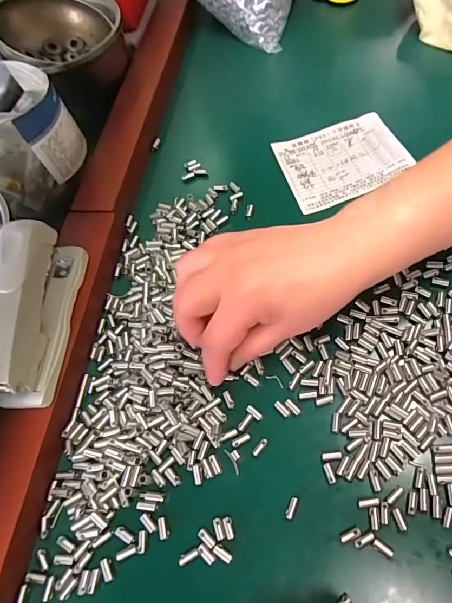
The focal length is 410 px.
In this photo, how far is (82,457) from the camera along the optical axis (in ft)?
0.937

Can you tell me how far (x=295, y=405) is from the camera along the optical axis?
0.271 meters

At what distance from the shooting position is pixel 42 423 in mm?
290

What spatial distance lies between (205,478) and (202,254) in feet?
0.473

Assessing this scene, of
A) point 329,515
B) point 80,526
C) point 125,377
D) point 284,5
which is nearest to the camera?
point 329,515

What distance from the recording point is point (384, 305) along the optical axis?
0.958ft

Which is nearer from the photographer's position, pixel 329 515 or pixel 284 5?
pixel 329 515

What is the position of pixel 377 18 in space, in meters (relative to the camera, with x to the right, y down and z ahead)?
(0.181, -0.327, 0.465)

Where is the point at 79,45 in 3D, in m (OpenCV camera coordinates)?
(-0.149, -0.273, 0.484)

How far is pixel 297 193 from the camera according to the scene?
1.190 feet

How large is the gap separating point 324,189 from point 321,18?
27.4cm

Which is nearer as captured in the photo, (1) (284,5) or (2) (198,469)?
(2) (198,469)

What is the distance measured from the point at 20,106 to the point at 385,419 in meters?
0.412

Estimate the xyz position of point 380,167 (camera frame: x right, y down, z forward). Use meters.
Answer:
(0.142, -0.118, 0.352)

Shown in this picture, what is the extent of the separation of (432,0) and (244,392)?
17.29 inches

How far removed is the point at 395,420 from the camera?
0.250 metres

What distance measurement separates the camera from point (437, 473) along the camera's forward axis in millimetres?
230

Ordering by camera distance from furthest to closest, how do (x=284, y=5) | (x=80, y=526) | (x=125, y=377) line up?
(x=284, y=5)
(x=125, y=377)
(x=80, y=526)

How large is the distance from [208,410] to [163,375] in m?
0.039

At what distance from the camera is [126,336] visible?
0.327 m

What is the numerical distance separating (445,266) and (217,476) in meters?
0.226

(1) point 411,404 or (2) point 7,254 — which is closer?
(1) point 411,404

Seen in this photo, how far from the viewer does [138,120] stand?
438mm
